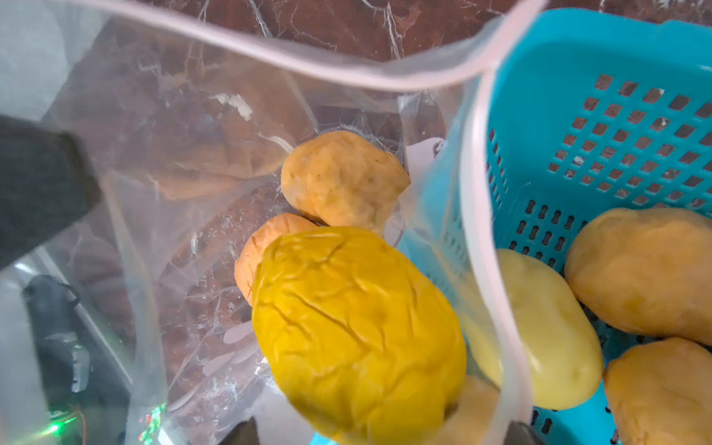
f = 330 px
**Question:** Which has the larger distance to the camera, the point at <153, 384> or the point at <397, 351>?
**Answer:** the point at <153, 384>

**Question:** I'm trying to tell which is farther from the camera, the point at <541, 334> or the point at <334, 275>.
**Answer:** the point at <541, 334>

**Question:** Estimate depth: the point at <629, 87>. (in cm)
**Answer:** 15.6 centimetres

